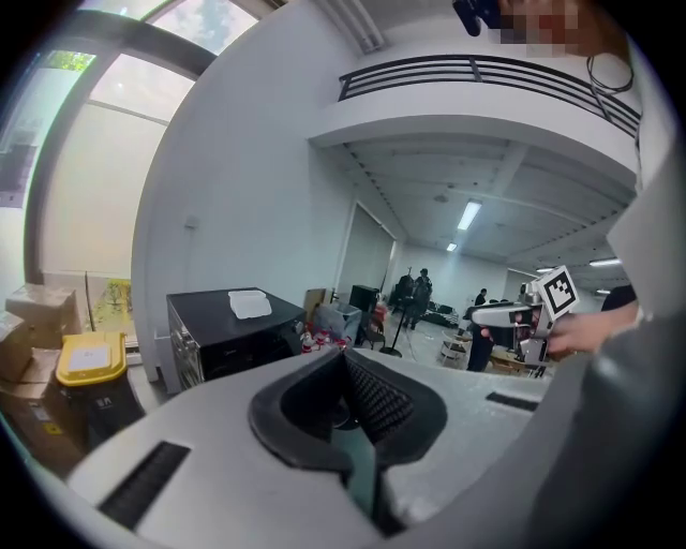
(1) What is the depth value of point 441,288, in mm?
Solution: 5441 millimetres
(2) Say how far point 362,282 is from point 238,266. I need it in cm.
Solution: 310.6 centimetres
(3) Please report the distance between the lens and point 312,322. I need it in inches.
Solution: 88.7 inches
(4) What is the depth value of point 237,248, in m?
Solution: 1.187 metres
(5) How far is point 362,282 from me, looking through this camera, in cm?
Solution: 398.4 centimetres
